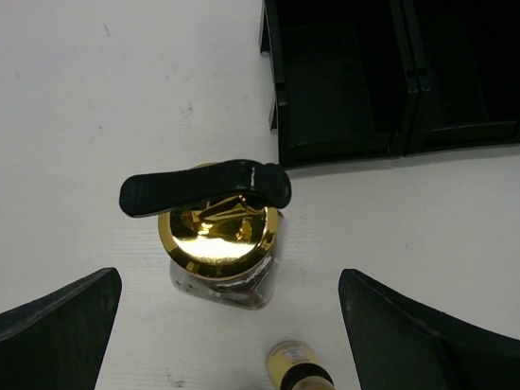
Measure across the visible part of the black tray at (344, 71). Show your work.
True span ≈ 12.1 cm
Edge pixels: (274, 84), (415, 69)
Apparent span = √((415 − 274)² + (84 − 69)²) = 142 px
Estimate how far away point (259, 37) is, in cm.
40.3
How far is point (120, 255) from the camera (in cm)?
36.4
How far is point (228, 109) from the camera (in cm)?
39.0
